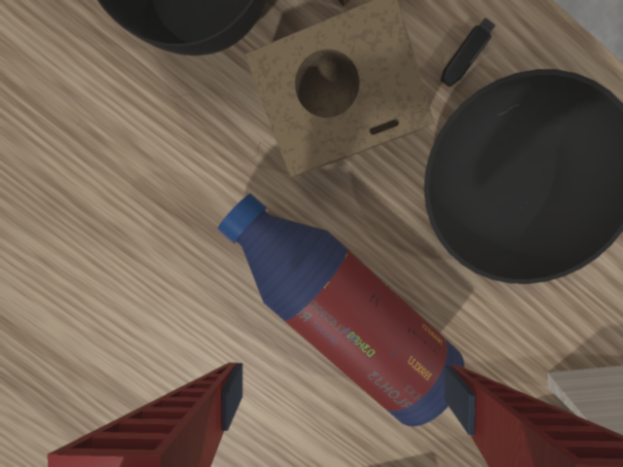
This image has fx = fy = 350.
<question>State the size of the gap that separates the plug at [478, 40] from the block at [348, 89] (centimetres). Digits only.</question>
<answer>2</answer>
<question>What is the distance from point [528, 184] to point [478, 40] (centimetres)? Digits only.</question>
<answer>9</answer>
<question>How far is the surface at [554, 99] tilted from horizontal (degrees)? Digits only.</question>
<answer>43</answer>
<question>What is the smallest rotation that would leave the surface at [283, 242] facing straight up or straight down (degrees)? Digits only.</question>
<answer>39</answer>
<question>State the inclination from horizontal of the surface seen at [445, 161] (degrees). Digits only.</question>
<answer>40</answer>
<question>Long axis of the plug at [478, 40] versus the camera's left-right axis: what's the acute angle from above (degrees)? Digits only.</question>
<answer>55</answer>
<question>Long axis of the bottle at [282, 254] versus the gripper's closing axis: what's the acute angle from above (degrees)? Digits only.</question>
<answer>42</answer>
